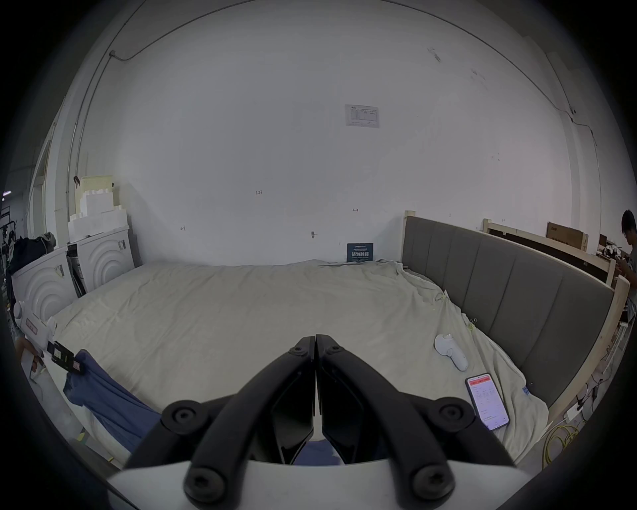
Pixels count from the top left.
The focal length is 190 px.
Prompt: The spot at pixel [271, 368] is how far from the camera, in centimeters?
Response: About 7.0 centimeters

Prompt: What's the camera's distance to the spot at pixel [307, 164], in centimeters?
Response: About 108.2 centimeters

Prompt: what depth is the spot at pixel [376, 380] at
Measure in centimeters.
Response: About 6.1 centimeters

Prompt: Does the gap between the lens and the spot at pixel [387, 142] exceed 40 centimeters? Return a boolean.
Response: True

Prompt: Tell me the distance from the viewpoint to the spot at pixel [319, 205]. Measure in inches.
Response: About 45.5 inches

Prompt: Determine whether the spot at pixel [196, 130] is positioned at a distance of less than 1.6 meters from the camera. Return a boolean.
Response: True

